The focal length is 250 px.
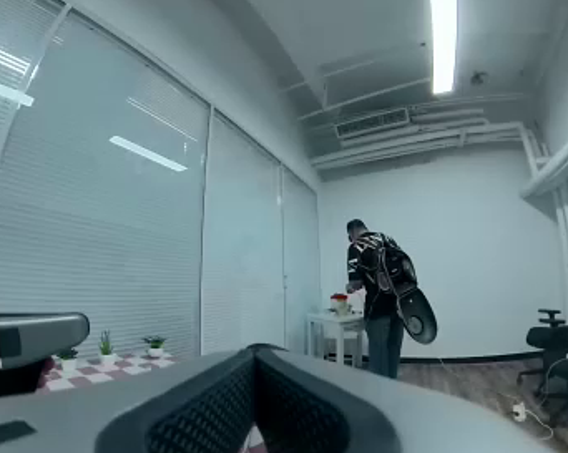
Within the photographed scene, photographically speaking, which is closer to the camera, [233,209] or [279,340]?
[233,209]

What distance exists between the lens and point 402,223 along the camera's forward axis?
310.5 cm

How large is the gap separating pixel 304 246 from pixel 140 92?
7.418 ft

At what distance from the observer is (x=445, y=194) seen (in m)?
2.96

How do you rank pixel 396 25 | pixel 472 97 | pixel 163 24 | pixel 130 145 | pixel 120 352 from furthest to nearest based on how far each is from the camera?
1. pixel 472 97
2. pixel 396 25
3. pixel 163 24
4. pixel 130 145
5. pixel 120 352

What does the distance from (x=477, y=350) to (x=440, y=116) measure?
9.138 ft

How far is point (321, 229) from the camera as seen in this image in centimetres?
350.9

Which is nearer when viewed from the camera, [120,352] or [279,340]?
[120,352]

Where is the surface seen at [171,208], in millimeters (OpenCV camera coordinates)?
(-608, -102, 1277)

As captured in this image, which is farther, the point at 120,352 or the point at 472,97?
the point at 472,97

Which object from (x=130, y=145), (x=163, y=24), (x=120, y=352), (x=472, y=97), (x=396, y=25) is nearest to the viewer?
(x=120, y=352)

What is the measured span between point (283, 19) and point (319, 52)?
1.798ft

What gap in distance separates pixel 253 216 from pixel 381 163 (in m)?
2.32

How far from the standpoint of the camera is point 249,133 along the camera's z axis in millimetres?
2074

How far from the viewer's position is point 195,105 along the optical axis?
1.52m

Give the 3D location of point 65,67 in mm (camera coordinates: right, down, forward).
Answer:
(-949, -722, 760)

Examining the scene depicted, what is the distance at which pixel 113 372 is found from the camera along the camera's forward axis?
0.67 metres

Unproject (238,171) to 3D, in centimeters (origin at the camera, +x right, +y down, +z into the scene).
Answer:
(-34.9, -42.5, 188.3)

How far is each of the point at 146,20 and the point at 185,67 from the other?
390 millimetres

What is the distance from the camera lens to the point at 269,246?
2.17 meters

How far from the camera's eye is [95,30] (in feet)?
2.87

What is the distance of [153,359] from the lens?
874 millimetres

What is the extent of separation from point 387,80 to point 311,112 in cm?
105.6
